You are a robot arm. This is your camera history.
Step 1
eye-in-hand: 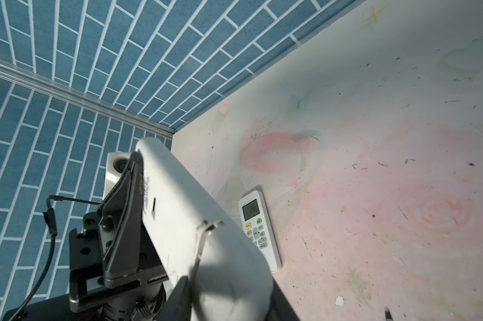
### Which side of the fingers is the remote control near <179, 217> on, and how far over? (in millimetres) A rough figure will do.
Left: 20 mm

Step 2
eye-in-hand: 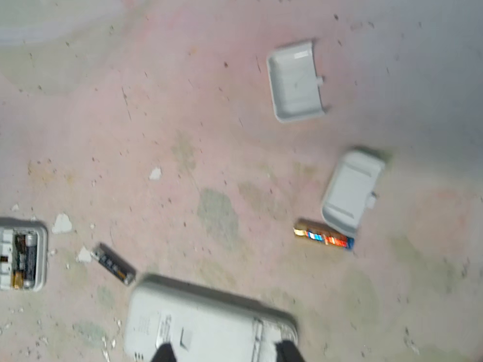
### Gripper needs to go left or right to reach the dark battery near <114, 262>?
Left

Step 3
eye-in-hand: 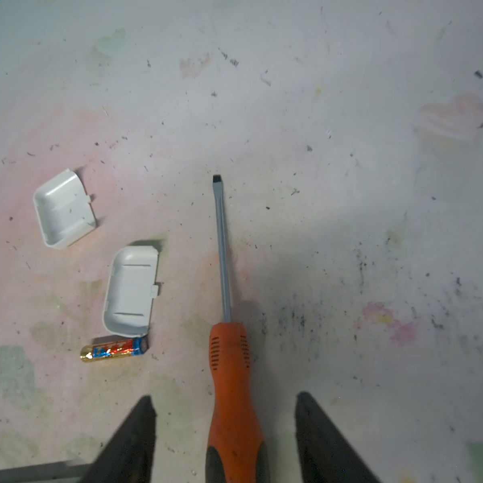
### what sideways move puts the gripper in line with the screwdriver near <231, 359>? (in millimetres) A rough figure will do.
Right: 7 mm

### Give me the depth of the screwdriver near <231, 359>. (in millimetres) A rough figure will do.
145 mm

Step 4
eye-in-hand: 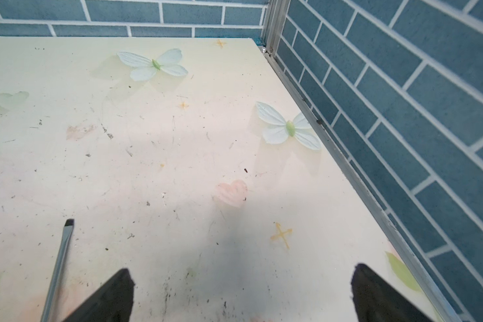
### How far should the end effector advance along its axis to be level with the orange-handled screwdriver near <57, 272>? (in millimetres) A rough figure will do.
57 mm

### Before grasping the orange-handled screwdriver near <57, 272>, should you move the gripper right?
No

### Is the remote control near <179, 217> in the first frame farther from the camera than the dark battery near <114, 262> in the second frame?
No

